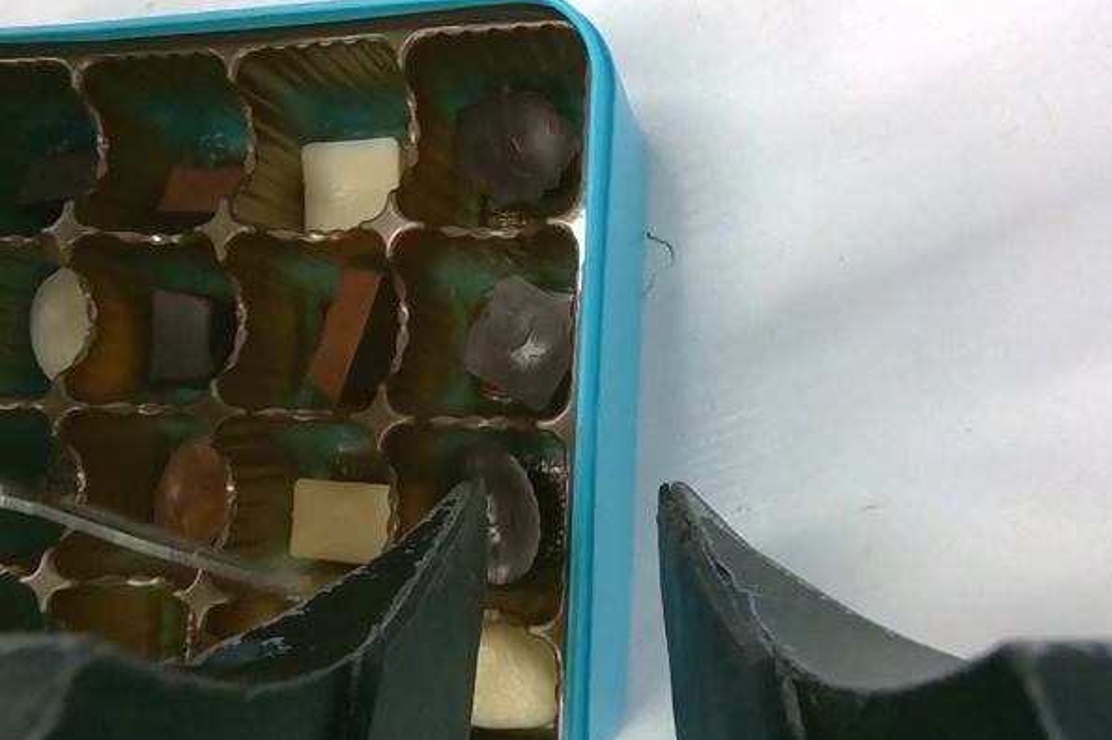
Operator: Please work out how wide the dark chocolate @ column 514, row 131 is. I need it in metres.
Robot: Approx. 0.025 metres.
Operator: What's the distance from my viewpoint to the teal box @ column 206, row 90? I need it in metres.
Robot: Approx. 0.200 metres.
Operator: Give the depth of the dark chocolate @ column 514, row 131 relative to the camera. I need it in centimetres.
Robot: Approx. 18.6 centimetres.
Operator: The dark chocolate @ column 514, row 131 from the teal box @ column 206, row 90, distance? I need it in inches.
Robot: Approx. 3.2 inches.
